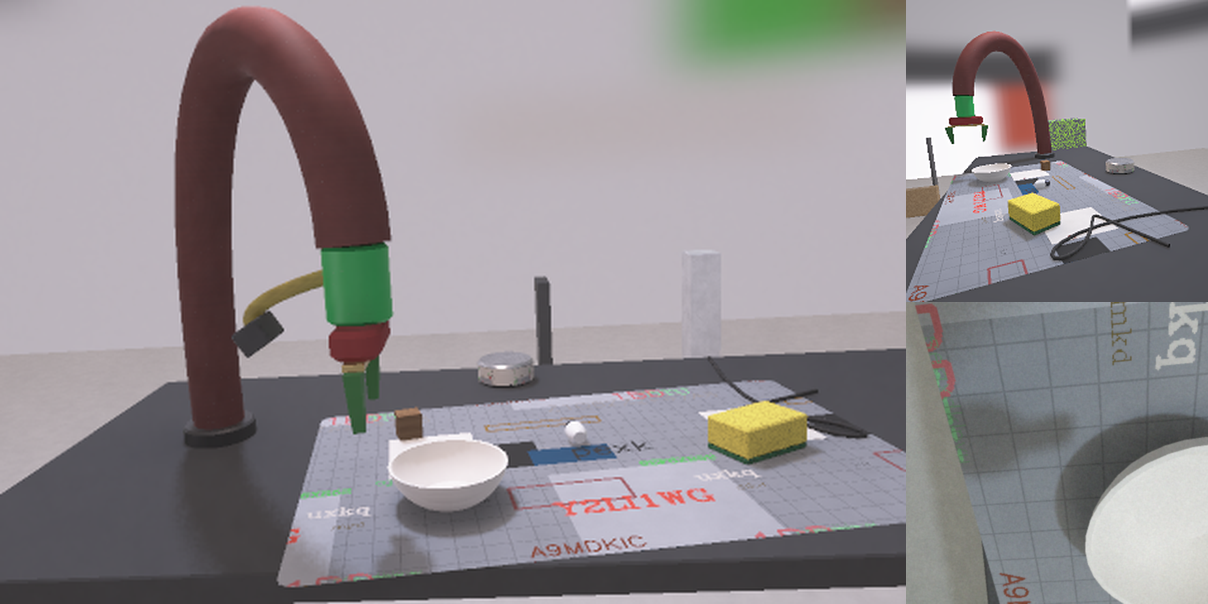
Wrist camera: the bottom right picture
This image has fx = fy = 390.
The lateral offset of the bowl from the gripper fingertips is 8 cm right.
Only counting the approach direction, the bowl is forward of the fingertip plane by 11 cm.
